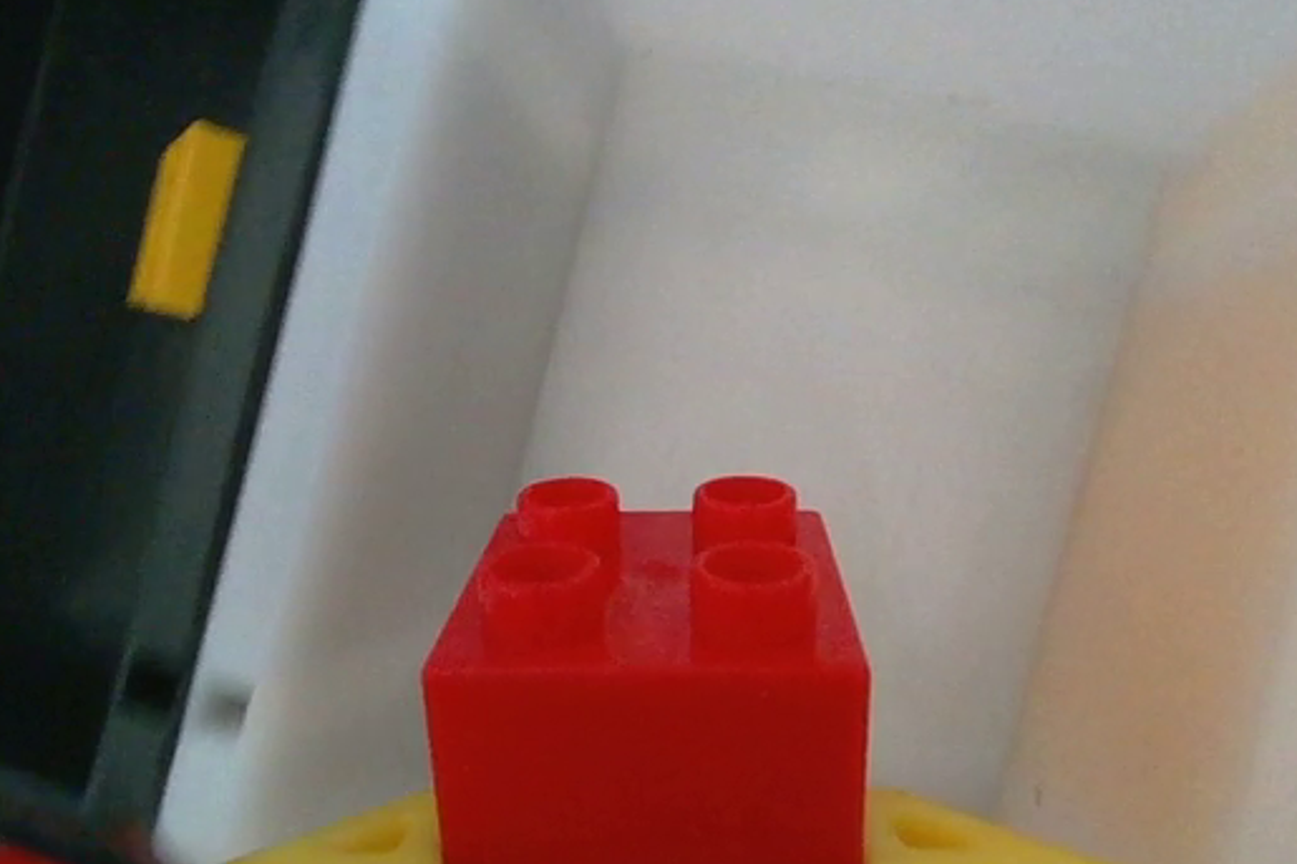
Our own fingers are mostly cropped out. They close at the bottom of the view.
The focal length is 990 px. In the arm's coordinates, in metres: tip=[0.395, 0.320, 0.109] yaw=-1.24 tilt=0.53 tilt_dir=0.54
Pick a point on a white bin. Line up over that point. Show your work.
White bin: at (852, 288)
Spot straight below the gripper: (653, 840)
Offset right in the picture ≈ 0.027 m
Offset up in the picture ≈ 0.072 m
Picture right, in the arm's axes = (cos(yaw), sin(yaw)) = (cos(-1.24), sin(-1.24)) = (0.325, -0.946)
Picture up, in the arm's axes = (-sin(yaw), cos(yaw)) = (0.946, 0.325)
Move = offset right * picture right + offset up * picture up = 0.027 * (0.325, -0.946) + 0.072 * (0.946, 0.325) = (0.077, -0.002) m
New position = tip + move = (0.395, 0.320) + (0.077, -0.002) = (0.472, 0.318) m
Distance to move = sqrt(0.077^2 + (-0.002)^2) = 0.077 m
Lined up before moving (within 0.02 m)? 0.077 >= 0.02, so no
